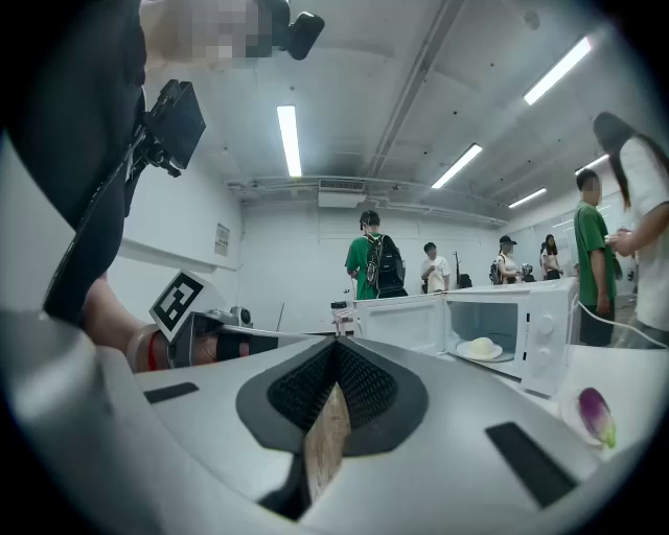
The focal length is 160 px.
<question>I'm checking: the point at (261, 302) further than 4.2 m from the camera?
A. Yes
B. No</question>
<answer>B</answer>
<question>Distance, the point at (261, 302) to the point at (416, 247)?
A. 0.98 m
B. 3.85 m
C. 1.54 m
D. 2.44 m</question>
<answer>B</answer>
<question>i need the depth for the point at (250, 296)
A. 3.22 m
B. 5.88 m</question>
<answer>A</answer>
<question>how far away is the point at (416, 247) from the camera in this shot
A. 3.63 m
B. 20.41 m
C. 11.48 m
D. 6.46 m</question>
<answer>A</answer>
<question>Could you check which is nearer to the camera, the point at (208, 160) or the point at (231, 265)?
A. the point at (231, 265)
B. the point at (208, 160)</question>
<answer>B</answer>
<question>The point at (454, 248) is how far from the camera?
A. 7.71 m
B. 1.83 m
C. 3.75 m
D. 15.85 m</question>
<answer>C</answer>
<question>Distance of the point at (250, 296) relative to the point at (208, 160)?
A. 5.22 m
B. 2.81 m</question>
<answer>B</answer>
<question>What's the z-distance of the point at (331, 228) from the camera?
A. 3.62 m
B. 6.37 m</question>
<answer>A</answer>
